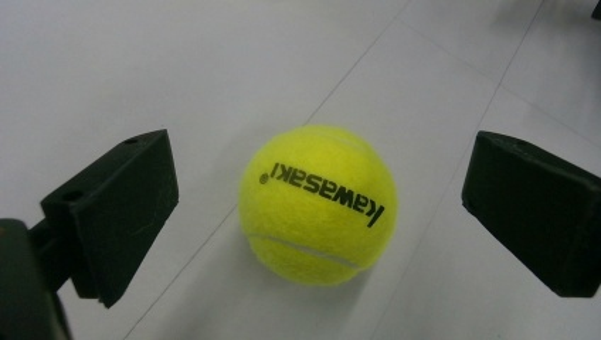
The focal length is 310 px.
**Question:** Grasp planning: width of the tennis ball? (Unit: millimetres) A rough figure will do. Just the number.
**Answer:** 60

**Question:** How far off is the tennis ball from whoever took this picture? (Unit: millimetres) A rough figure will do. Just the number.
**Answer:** 102

